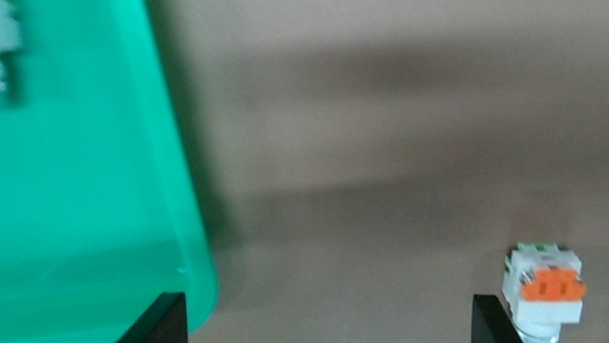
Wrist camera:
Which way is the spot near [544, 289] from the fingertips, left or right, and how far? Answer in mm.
Right 111mm

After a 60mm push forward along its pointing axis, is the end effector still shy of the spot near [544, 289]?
Yep

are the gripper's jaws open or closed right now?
open, spread wide apart

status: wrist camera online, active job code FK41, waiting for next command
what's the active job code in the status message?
the active job code is FK41.

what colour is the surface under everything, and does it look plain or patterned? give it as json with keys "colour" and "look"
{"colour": "grey-brown", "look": "plain"}

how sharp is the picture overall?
rather soft and blurry

